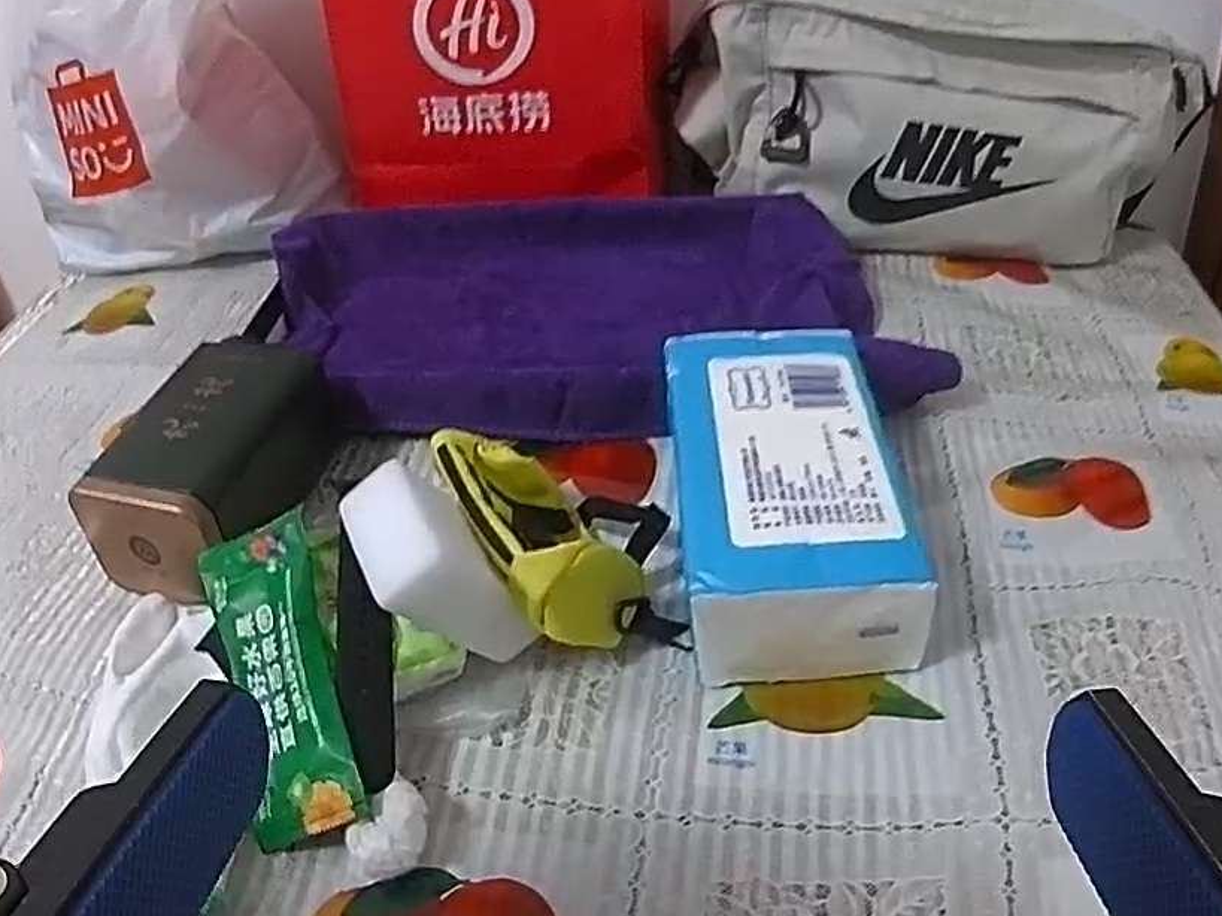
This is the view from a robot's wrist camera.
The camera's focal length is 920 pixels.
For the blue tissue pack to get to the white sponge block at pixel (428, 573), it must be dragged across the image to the left.
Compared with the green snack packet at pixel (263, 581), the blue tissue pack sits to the right in the photo.
